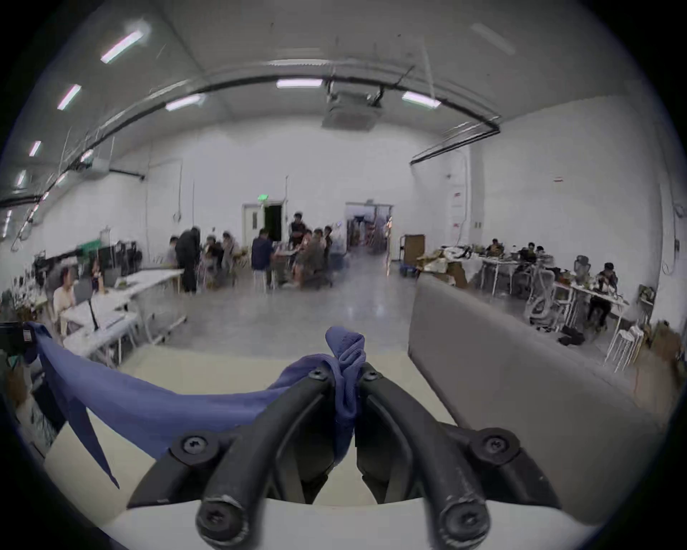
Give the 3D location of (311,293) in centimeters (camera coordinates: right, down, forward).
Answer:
(-62.4, 36.6, 395.7)

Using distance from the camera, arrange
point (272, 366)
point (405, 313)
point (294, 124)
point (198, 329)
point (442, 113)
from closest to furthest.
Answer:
point (272, 366), point (198, 329), point (405, 313), point (442, 113), point (294, 124)

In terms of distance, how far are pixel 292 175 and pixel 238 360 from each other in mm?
6367

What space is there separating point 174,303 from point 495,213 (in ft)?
30.17

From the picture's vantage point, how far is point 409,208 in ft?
22.68

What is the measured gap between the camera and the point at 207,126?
4983 millimetres

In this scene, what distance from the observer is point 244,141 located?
5.47 metres

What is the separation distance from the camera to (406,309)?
327.9 centimetres

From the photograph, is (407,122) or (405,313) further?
(407,122)

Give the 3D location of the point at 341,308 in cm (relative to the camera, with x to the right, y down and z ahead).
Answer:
(-3.3, 54.6, 330.3)

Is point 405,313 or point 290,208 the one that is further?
point 290,208

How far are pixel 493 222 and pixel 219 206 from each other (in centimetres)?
941.3

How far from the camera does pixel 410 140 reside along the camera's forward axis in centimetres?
624.9

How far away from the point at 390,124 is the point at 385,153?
127.2cm

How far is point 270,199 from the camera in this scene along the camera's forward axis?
6.13m

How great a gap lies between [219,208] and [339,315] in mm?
5766

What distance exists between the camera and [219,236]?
6072 mm

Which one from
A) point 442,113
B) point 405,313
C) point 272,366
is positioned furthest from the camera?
point 442,113

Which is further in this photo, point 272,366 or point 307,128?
point 307,128

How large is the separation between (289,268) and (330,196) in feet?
11.40

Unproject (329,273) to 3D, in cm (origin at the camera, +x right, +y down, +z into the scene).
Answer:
(-37.9, -5.9, 556.2)

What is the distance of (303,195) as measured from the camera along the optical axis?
6292 mm

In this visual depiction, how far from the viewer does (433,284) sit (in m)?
0.96
